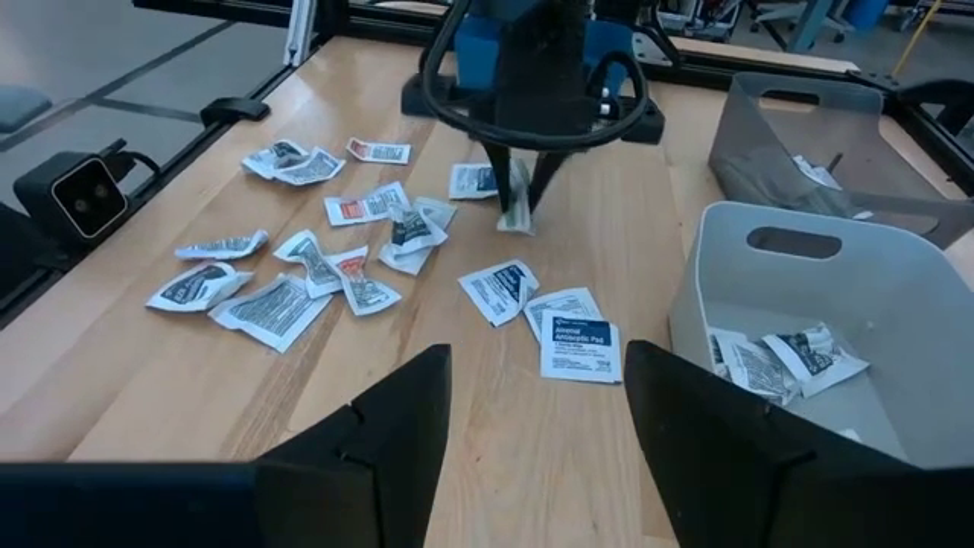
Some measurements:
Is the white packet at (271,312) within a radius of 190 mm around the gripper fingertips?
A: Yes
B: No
B
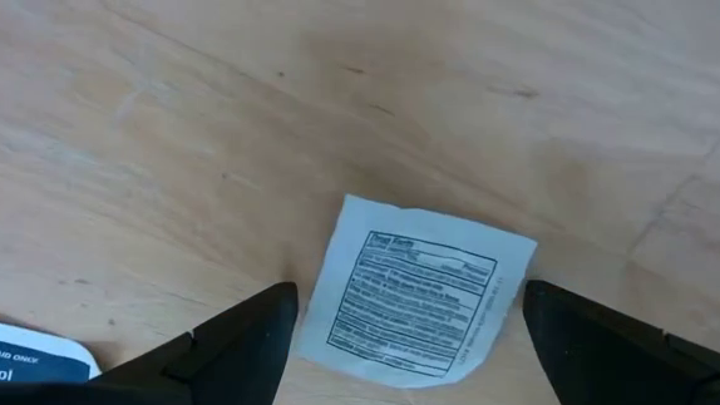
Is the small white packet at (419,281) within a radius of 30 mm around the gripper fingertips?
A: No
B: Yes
B
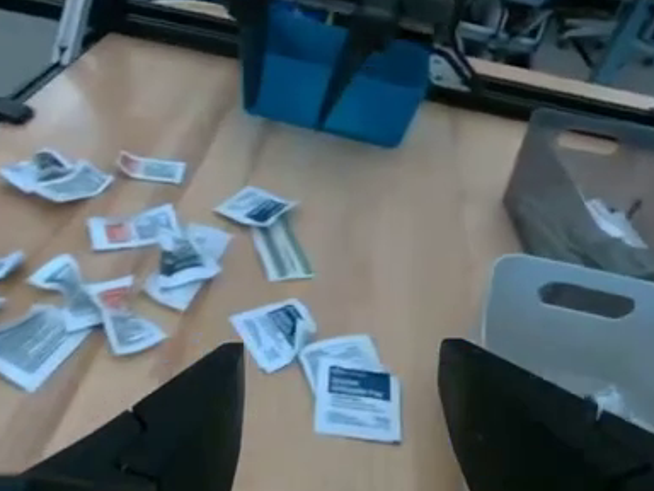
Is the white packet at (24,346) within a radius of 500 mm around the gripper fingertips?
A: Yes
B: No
A
